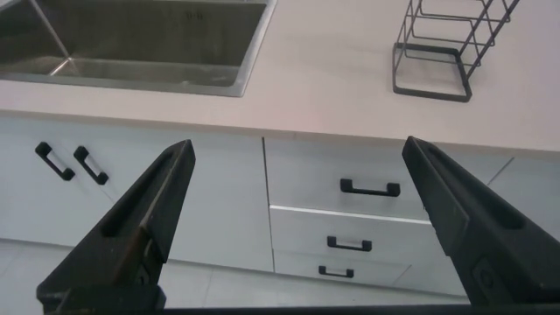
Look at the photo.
In this image, the depth of the spot at pixel column 25, row 161 is roughly 59.2 cm.
Checking the spot at pixel column 543, row 189 against the spot at pixel column 552, row 221, the one with less depth is the spot at pixel column 543, row 189.
From the spot at pixel column 492, row 88 to the spot at pixel column 552, row 221 it is 30.4 cm.
